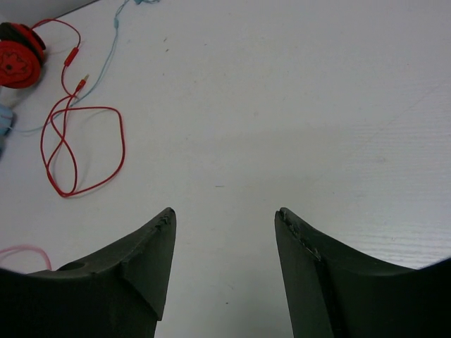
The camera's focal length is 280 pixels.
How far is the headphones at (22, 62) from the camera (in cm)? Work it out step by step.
Actual size ≈ 12.9 cm
Endpoints: (22, 24), (22, 87)
Size in the image = 87 - 24 = 63 px
Depth = focal length × actual size / size in the image = 280 × 12.9 / 63 = 57.3 cm
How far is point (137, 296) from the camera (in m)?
0.085
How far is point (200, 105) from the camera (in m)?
0.341
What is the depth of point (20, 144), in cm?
50.9
